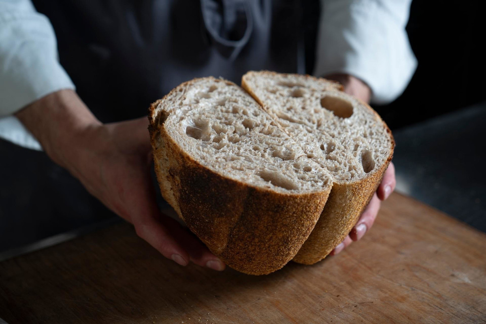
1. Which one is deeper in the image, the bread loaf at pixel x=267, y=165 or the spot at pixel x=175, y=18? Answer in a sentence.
That would be the spot at pixel x=175, y=18.
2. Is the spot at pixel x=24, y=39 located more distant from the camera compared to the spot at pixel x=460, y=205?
no
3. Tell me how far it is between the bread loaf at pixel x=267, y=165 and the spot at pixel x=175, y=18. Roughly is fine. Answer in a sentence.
The distance is about 282 mm.
